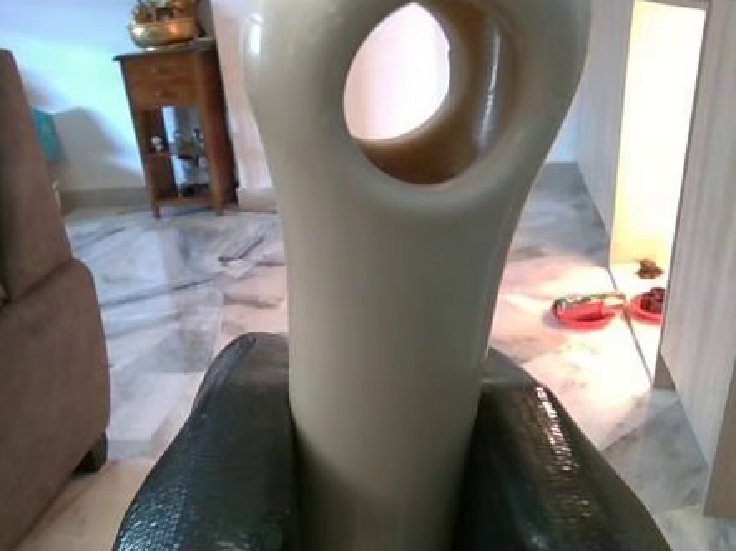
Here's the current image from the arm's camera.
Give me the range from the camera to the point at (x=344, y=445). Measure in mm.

About 67 millimetres.

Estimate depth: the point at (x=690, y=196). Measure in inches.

Looks like 49.0 inches.

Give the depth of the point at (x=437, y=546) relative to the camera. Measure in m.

Maybe 0.077 metres.

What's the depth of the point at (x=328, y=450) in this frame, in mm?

Looks like 67 millimetres.

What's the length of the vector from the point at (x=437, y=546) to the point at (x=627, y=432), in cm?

Best guess: 136.0 centimetres.

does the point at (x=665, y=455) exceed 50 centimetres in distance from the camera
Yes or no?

yes

